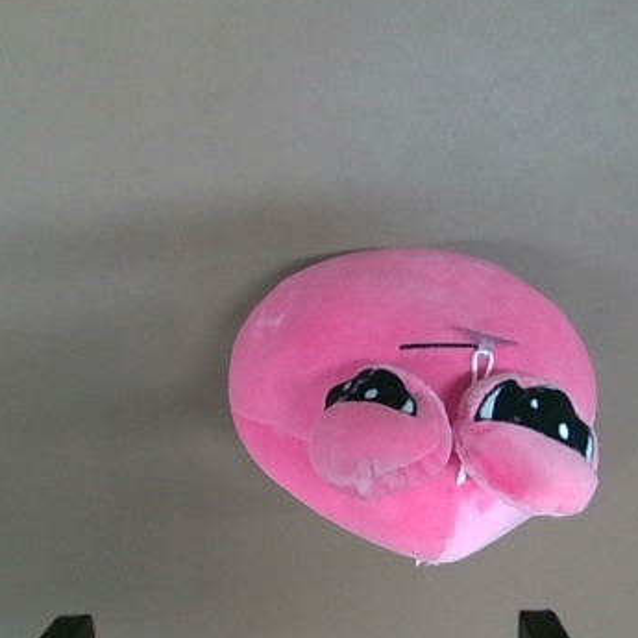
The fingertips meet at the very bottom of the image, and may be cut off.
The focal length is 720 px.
### Looking at this frame, should the TCP go left to align with the toy? Reply YES or NO.
NO

